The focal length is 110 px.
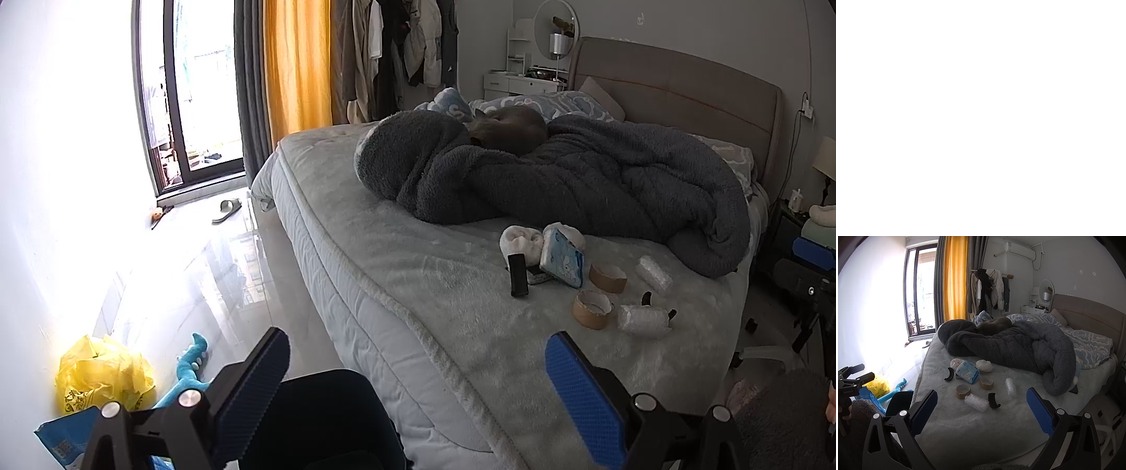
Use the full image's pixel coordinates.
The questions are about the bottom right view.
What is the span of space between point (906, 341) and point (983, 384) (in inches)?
92.66

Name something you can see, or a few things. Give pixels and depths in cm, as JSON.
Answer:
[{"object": "grey blanket", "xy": [1009, 346], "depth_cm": 50.3}, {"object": "bed", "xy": [964, 425], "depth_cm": 22.8}, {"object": "blue tissue pack", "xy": [968, 374], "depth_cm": 38.2}, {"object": "cat", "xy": [994, 325], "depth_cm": 64.5}]

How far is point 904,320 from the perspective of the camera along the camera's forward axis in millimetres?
1896

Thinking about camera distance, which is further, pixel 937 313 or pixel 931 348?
pixel 937 313

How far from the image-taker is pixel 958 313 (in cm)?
202.2

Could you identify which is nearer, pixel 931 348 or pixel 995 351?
pixel 995 351

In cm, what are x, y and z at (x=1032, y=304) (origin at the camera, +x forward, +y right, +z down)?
(227.0, 126.0, -130.8)

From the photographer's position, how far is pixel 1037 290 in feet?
6.749

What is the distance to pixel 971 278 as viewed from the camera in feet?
5.161

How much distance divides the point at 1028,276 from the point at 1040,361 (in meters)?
2.765

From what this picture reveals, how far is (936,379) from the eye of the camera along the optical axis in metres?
0.384

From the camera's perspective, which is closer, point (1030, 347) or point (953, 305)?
point (1030, 347)

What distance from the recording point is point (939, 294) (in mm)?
1712

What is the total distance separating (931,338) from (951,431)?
87.74 inches

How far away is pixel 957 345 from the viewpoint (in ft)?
1.783

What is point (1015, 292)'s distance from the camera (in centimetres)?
218.1

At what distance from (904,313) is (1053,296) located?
3153mm

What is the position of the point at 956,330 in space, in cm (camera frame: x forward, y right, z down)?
(58.1, -13.8, -14.9)
